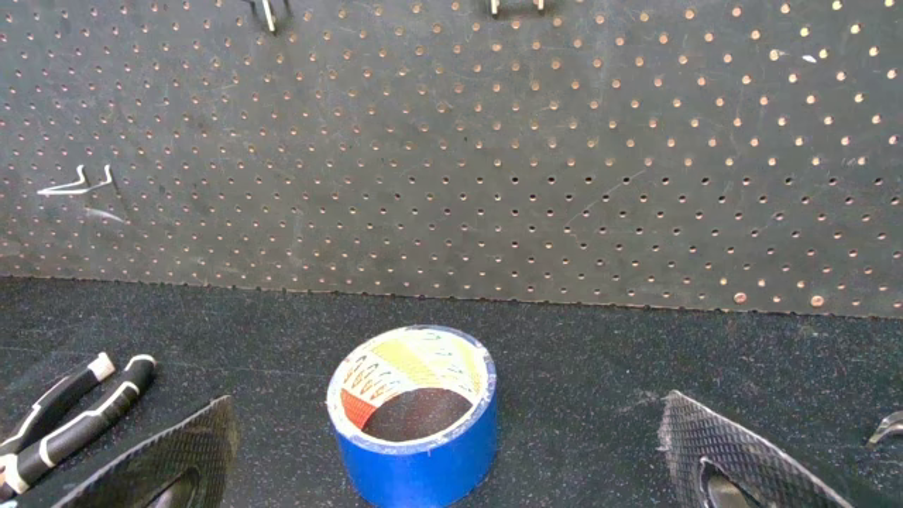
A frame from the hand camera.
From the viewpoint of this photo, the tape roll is 212 millimeters away.
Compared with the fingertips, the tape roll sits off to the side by 16 millimeters left.
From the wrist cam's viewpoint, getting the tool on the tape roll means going down.
